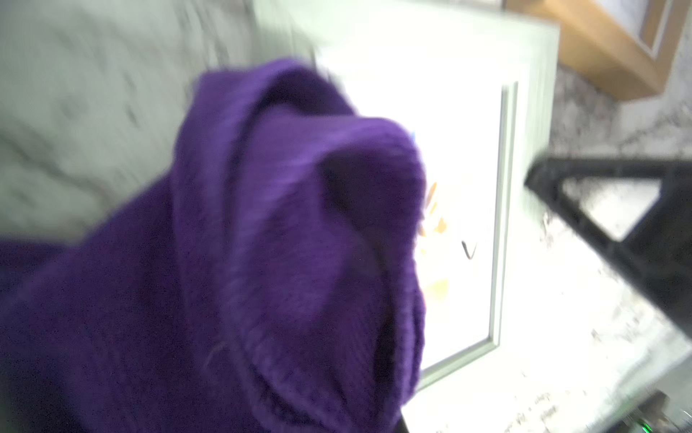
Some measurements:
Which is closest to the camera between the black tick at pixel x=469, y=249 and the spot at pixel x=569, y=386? black tick at pixel x=469, y=249
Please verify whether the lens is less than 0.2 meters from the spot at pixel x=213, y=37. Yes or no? yes
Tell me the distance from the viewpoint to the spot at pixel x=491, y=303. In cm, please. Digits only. 16.8
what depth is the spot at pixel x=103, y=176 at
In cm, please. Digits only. 7.7
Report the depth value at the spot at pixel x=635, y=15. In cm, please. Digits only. 16.4
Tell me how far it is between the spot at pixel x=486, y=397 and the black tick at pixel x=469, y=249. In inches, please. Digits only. 5.0
